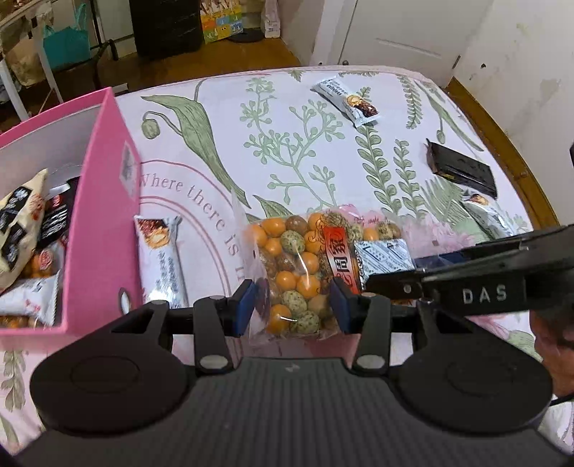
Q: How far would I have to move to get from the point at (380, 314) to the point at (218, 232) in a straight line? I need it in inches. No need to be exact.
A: Roughly 7 inches.
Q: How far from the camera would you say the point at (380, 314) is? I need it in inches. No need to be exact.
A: Roughly 3 inches.
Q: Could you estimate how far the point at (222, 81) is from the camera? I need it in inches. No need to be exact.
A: Roughly 14 inches.
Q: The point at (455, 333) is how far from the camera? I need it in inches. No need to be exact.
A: Roughly 3 inches.
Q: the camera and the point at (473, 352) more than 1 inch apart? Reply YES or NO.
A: YES.
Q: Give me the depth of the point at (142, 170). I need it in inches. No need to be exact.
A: Roughly 11 inches.
